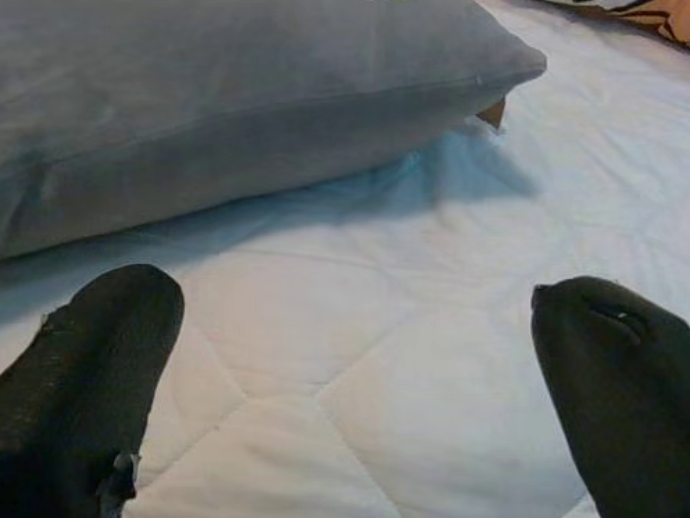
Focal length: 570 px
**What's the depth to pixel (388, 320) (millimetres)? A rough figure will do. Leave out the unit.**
327

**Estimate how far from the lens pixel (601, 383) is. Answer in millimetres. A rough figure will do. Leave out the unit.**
82

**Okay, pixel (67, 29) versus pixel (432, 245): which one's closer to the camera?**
pixel (67, 29)

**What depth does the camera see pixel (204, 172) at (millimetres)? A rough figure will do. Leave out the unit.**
319

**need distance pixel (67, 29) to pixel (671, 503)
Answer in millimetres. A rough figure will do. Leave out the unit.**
308

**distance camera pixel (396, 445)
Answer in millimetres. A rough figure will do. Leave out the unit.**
291

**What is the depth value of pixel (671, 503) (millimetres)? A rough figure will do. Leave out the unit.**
68

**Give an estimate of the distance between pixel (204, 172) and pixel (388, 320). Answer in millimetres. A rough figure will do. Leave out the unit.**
134

